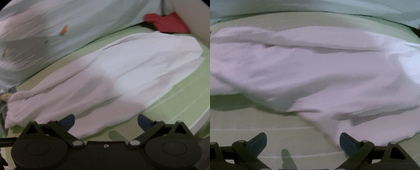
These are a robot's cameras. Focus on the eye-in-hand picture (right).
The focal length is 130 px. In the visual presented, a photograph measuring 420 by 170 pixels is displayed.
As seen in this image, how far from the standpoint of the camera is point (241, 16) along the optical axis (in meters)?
0.431

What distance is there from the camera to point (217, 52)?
7.81 inches

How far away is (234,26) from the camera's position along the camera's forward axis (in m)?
0.387

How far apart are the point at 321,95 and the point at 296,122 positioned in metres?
0.061

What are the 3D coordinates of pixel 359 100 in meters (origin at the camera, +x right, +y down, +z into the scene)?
(0.080, 0.026, 0.218)

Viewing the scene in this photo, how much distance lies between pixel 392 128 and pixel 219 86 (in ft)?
1.050

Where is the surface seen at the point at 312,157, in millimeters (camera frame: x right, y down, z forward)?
(-3, 108, 171)

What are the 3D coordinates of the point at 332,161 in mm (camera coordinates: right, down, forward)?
(29, 115, 169)

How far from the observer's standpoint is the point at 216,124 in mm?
180

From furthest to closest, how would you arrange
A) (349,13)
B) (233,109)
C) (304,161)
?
(349,13)
(233,109)
(304,161)

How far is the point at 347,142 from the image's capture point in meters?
0.110

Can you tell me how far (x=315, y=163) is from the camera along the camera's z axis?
0.541 ft

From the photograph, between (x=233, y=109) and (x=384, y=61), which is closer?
(x=233, y=109)

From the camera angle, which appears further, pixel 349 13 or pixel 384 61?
pixel 349 13

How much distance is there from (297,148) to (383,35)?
0.405m

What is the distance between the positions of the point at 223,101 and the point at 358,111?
0.260 metres

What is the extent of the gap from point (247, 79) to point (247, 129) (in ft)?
0.284

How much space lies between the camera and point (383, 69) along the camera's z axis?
0.879 ft

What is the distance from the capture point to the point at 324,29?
1.055ft

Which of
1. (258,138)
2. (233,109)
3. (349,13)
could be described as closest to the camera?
(258,138)

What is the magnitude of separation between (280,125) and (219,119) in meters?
0.125

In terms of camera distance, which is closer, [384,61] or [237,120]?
[237,120]

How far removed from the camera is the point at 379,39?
1.116ft
